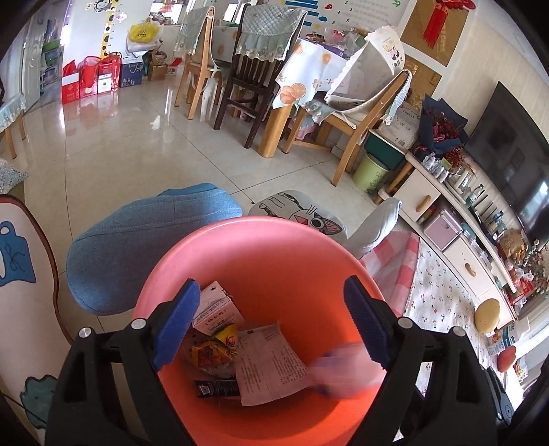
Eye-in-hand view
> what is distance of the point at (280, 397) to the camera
0.186 metres
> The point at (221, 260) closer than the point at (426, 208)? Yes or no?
Yes
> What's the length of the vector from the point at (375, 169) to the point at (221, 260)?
1.436 metres
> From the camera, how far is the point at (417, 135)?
1.100 metres
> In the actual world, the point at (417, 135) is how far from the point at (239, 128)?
1.325 metres
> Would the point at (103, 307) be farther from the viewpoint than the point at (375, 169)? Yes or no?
No
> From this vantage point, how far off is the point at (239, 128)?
1.505 metres
